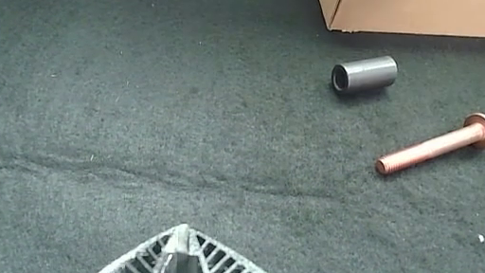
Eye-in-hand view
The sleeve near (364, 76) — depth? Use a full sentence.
The camera sees the sleeve near (364, 76) at a depth of 0.235 m.
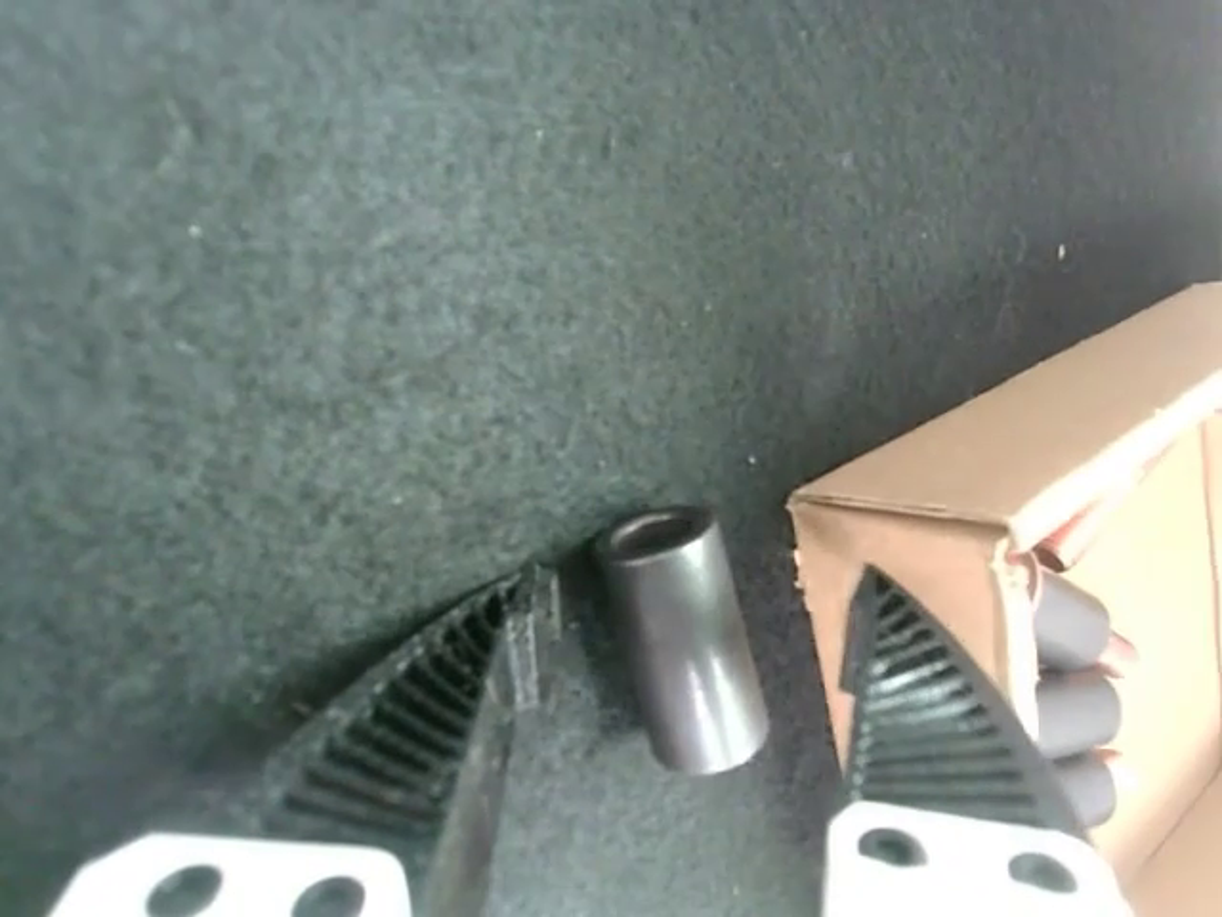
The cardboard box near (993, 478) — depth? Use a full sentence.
The camera sees the cardboard box near (993, 478) at a depth of 0.149 m.
